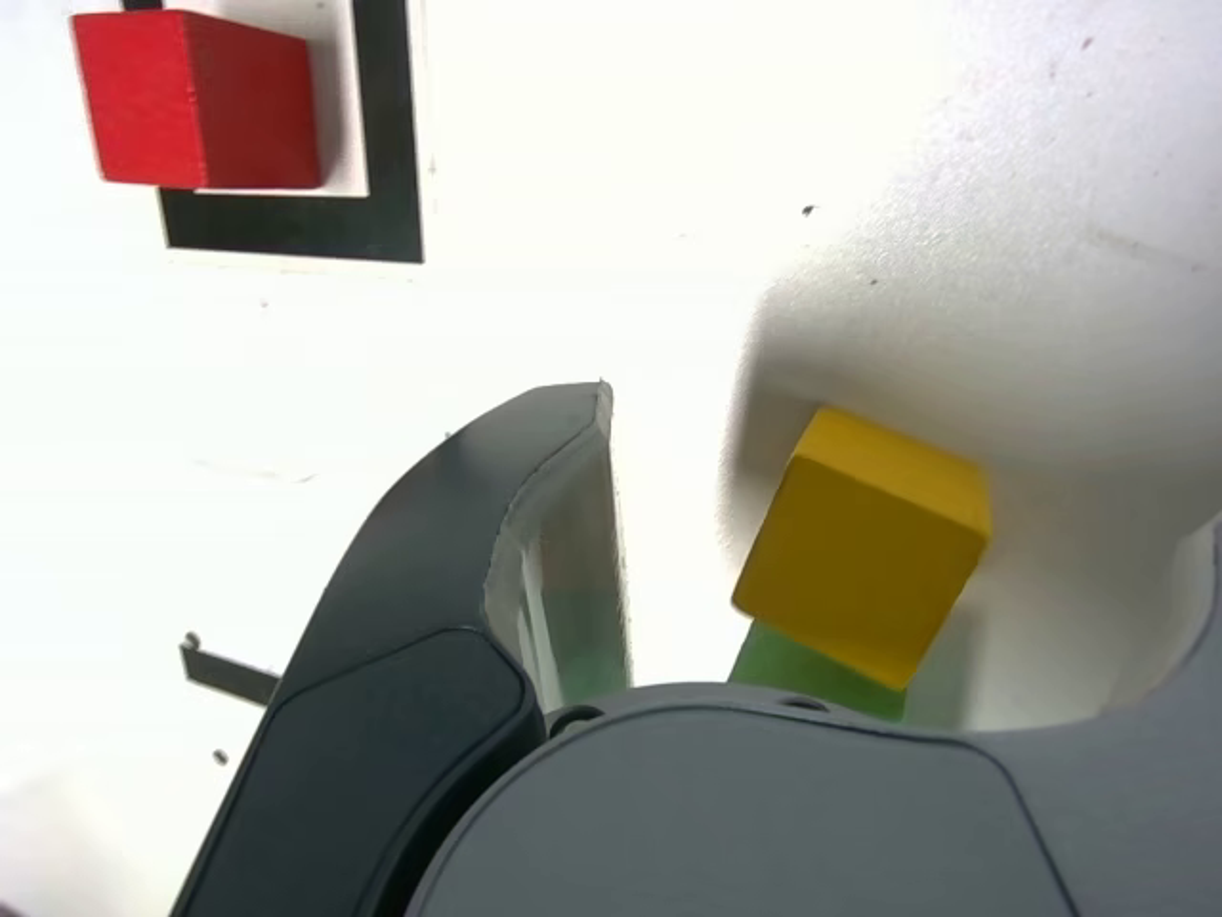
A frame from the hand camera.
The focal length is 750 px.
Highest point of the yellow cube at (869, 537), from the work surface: 41 mm
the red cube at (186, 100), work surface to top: 41 mm
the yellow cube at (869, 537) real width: 39 mm
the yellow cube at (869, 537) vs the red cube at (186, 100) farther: the red cube
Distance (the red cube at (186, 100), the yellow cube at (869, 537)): 188 mm
